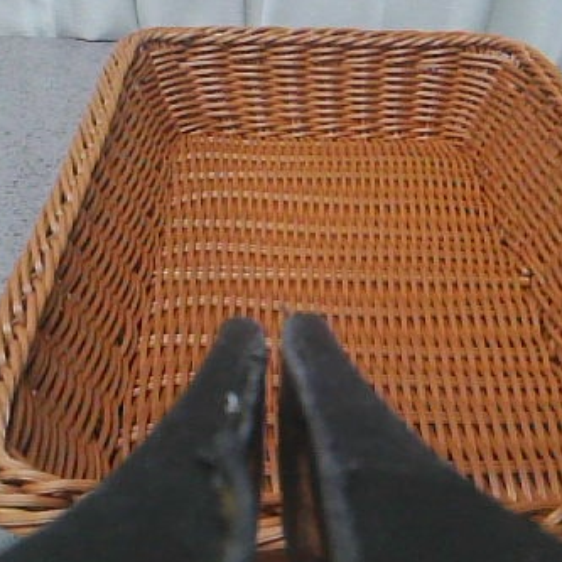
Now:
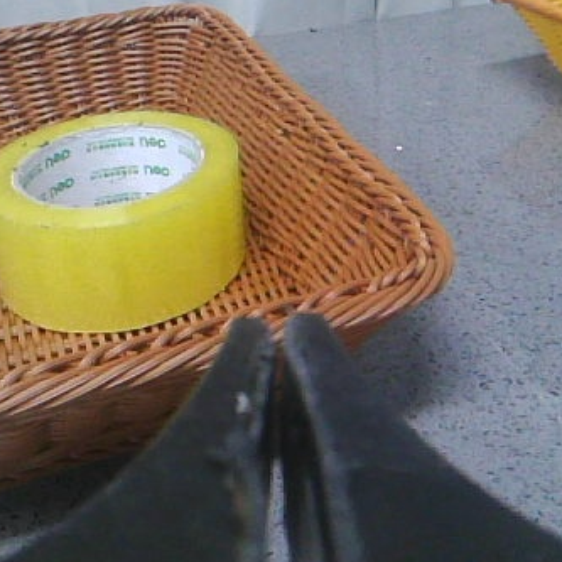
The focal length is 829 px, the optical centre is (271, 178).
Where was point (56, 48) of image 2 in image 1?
[355, 58]
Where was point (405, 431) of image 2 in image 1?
on the gripper
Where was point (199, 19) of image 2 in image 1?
[516, 58]
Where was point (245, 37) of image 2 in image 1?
out of view
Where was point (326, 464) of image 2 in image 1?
on the gripper
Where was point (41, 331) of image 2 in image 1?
hidden
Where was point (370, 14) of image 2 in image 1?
out of view
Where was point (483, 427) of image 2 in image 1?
out of view
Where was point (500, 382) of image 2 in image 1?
out of view
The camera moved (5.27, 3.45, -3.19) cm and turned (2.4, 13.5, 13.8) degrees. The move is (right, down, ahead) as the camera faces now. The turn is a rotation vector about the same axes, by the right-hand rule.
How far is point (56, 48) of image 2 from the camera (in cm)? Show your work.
Same point in image 1: (355, 58)
Lens distortion: small
Corrected for the turn = (355, 58) rotated by (-2.4, -13.5, -13.8) degrees = (134, 99)
Shift in x = 134 − 56 = 78 px
Pixels from centre = 134 − 271 = -137 px
Depth = (focal length × move right − pixels from centre × move ahead) / shift = (829 × 5.27 − (-137) × (-3.19)) / 78 = (4368.83 − 437.03) / 78 = 3931.8 / 78 = 50.4 cm
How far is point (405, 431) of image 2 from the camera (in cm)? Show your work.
Same point in image 1: it moves with the camera, so can't triangulate
Depth ≈ 8.1 cm
